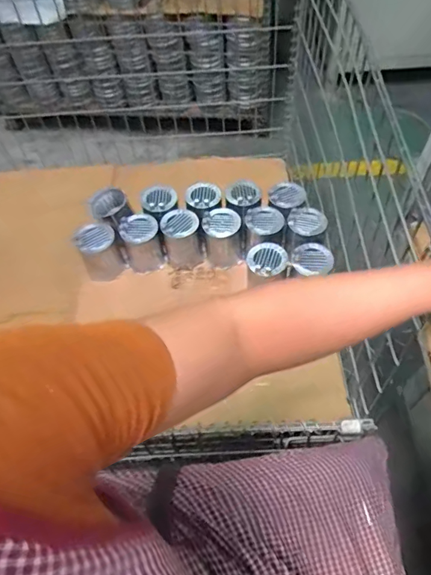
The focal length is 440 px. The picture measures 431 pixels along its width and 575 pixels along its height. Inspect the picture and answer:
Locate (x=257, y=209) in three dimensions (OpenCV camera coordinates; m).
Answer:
(0.097, -0.175, 1.021)

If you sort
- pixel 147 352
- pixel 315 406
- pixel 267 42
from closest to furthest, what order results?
pixel 147 352 → pixel 315 406 → pixel 267 42

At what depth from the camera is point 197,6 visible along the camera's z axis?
54.66 inches

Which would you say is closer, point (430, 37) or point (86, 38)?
point (86, 38)

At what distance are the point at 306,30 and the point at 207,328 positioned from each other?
1.012 meters

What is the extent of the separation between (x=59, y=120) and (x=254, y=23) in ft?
2.941

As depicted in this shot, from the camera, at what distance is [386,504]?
24.24 inches

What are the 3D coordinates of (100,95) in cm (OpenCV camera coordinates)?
(-43.2, -71.8, 172.4)

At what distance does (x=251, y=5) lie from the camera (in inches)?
54.92

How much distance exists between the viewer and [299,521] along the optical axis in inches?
20.99

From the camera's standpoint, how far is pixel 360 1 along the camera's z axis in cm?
170.2

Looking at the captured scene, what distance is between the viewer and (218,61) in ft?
5.200

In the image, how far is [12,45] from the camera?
4.757ft

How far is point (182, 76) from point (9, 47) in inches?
22.08

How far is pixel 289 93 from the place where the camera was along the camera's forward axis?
4.303 ft

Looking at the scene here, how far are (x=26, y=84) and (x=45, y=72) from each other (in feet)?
0.478

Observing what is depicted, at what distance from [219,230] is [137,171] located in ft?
2.014

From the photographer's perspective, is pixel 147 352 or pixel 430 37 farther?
pixel 430 37

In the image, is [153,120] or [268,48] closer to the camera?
[268,48]

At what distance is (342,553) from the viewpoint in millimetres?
539

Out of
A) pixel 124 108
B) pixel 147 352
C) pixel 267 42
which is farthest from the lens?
pixel 124 108

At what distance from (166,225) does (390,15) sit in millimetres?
1404

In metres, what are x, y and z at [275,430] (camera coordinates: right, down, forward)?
(0.106, 0.255, 0.769)
